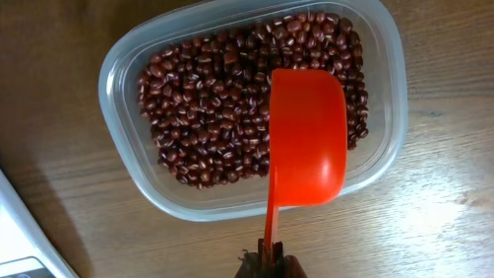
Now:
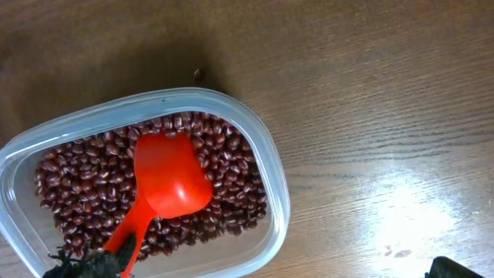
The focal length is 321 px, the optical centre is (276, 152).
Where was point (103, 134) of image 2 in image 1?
[216, 36]
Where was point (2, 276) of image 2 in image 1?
[69, 209]
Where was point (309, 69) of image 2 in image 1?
out of view
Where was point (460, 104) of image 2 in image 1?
out of view
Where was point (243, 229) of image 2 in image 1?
hidden
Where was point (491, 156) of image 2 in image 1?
out of view
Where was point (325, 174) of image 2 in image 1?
[412, 111]
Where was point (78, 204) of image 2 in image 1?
[175, 117]
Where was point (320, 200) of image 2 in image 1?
hidden
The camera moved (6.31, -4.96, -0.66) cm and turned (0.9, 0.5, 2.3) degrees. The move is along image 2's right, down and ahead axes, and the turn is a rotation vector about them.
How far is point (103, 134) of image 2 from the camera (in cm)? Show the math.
In image 1: (216, 36)
Lens distortion: small
Corrected for the turn = (216, 36) rotated by (-0.9, -0.5, -2.3) degrees = (209, 44)
Shift in x = 209 − 103 = 106 px
Pixels from centre = 209 − 276 = -67 px
Depth = (focal length × move right − pixels from centre × move ahead) / shift = (321 × 6.31 − (-67) × (-0.66)) / 106 = (2025.51 − 44.22) / 106 = 1981.29 / 106 = 18.7 cm
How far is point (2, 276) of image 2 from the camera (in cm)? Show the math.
In image 1: (69, 209)
Lens distortion: small
Corrected for the turn = (69, 209) rotated by (-0.9, -0.5, -2.3) degrees = (67, 223)
Shift in x = 67 − 2 = 65 px
Pixels from centre = 67 − 276 = -209 px
Depth = (focal length × move right − pixels from centre × move ahead) / shift = (321 × 6.31 − (-209) × (-0.66)) / 65 = (2025.51 − 137.94) / 65 = 1887.57 / 65 = 29.0 cm
